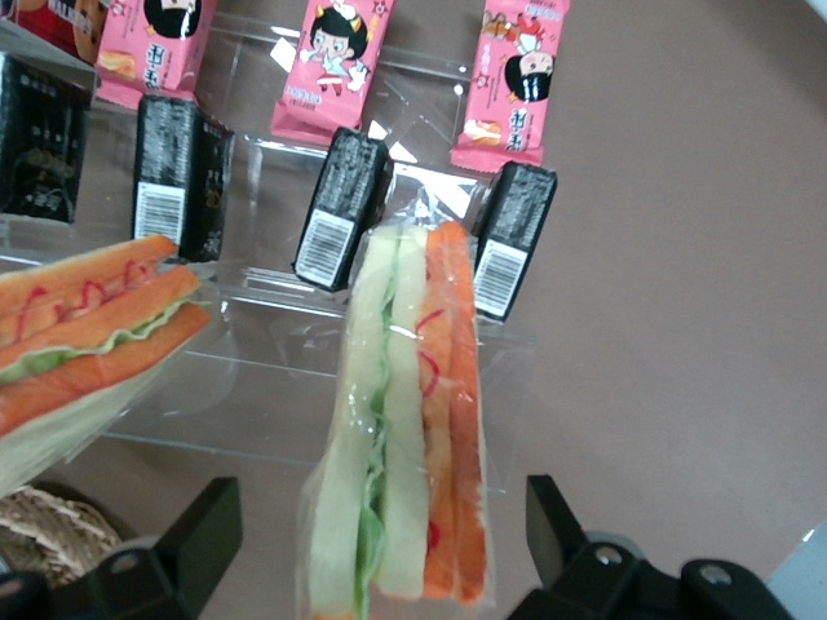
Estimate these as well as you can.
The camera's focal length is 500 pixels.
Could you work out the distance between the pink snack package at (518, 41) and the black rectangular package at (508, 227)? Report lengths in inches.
The black rectangular package at (508, 227) lies at a distance from the pink snack package at (518, 41) of about 5.6 inches.
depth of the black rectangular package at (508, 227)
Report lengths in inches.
The black rectangular package at (508, 227) is at a depth of 9.1 inches.
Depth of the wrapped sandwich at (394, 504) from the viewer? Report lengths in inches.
The range from the camera to the wrapped sandwich at (394, 504) is 5.6 inches.
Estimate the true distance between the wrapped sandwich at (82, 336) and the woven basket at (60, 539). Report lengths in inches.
The Euclidean distance from the wrapped sandwich at (82, 336) to the woven basket at (60, 539) measures 9.6 inches.
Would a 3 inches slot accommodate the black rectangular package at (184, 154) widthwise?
Yes.
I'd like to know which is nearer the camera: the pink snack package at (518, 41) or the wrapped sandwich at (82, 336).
Between the pink snack package at (518, 41) and the wrapped sandwich at (82, 336), the lens is nearest to the wrapped sandwich.
